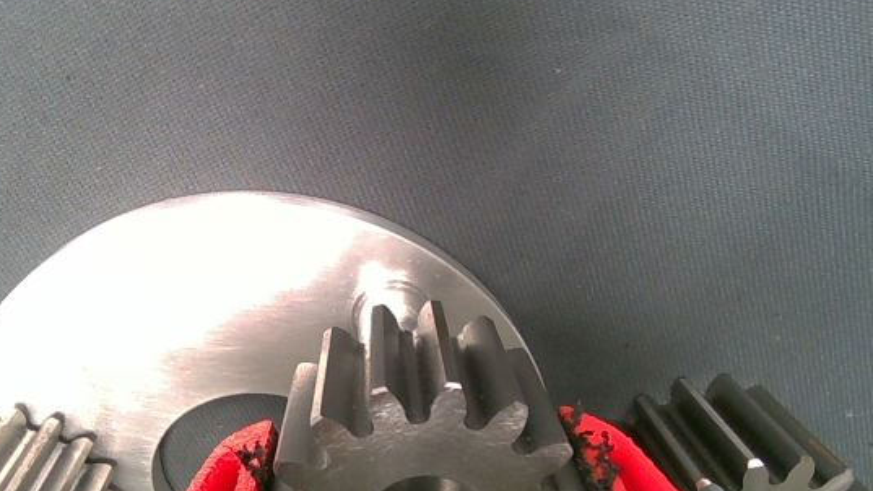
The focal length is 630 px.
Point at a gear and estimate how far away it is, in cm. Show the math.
Location: (423, 490)
Endpoints: (277, 454), (578, 483)
Apparent span = √((578 - 277)² + (483 - 454)²) = 302 px
Actual span ≈ 3.9 cm
Depth = focal length · actual span / apparent span = 630 · 3.9 / 302 = 8.1 cm
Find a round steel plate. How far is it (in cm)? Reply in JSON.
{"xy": [192, 299], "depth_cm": 12.7}
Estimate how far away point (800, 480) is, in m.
0.12
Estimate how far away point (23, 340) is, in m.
0.13
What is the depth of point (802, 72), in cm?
12.1
